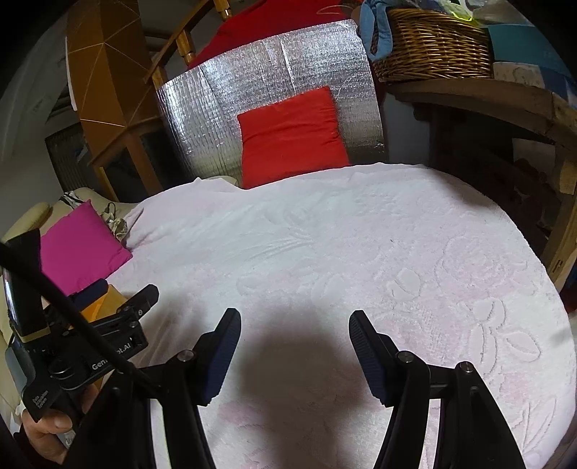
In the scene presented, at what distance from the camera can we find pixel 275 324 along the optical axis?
255mm

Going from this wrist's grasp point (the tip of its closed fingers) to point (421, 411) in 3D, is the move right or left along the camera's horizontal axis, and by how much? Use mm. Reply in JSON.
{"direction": "right", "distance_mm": 39}

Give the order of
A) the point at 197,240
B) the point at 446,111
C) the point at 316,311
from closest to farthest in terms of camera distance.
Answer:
the point at 316,311 → the point at 197,240 → the point at 446,111

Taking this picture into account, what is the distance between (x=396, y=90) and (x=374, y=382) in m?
0.898

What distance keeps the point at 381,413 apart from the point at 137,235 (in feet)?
2.753

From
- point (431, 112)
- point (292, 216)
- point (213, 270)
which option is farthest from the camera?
point (431, 112)

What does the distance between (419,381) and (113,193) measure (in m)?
1.400

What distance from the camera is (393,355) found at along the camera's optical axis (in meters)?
0.079

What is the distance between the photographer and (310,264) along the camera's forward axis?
320 mm

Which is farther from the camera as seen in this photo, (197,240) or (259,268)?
(197,240)

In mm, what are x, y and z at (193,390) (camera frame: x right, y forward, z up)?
(-37, 66, -51)

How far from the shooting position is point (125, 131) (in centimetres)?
68.5

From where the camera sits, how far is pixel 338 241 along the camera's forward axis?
346 mm

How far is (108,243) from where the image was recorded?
21.99 inches

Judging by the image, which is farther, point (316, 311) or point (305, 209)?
point (305, 209)

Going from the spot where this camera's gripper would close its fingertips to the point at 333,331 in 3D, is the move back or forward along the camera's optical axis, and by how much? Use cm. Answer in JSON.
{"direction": "forward", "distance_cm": 10.1}

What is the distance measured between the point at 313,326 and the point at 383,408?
0.400 feet

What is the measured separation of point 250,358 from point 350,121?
3.045ft

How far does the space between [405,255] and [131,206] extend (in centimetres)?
110.4

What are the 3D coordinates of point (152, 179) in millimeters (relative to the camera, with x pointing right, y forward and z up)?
(-679, 881, 364)

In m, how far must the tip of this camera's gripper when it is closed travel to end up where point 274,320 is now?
0.139

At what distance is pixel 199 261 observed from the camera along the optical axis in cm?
41.4

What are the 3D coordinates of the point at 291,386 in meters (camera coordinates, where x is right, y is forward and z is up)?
(-0.001, 0.191, -0.130)

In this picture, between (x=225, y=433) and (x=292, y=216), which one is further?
(x=292, y=216)

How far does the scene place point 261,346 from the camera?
0.771ft

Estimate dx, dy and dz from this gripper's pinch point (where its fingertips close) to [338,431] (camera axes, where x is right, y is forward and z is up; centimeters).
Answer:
(3.9, 1.5, -11.7)

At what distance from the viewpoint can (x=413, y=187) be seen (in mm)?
417
